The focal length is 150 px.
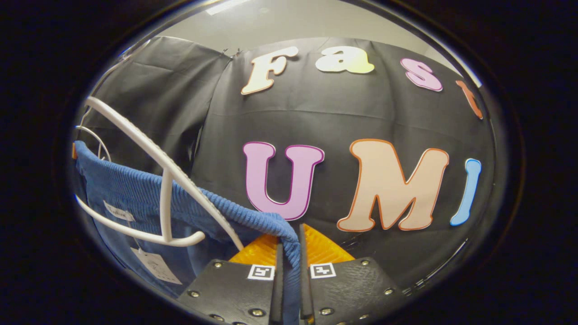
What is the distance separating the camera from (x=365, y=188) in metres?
0.346

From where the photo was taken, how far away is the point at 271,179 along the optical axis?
47.0cm

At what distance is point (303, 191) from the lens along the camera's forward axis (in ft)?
1.390

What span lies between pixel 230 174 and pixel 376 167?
51.3cm

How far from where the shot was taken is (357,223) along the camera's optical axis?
0.355 meters

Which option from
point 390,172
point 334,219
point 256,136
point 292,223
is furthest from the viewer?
point 256,136

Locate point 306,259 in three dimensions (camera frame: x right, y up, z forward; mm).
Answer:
(11, -73, 78)

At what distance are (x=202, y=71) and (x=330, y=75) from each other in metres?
0.755

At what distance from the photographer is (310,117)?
426 millimetres

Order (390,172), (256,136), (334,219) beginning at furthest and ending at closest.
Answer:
(256,136)
(334,219)
(390,172)

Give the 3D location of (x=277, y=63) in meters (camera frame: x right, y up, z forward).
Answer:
(-0.059, 0.561, 0.518)

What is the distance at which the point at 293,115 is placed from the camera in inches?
17.68

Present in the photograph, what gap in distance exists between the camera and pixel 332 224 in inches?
15.23

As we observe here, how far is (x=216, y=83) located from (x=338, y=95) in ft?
2.409

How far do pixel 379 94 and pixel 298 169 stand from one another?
1.299ft

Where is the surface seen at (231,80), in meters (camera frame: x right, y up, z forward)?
(-0.333, 0.552, 0.621)

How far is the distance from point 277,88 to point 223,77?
1.625 ft

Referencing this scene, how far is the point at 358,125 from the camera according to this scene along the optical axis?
0.368 metres

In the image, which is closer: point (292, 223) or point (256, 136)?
point (292, 223)

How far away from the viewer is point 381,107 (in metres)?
0.342

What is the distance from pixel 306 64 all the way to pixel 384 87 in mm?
344

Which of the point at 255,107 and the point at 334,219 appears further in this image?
the point at 255,107

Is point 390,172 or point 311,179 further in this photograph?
point 311,179
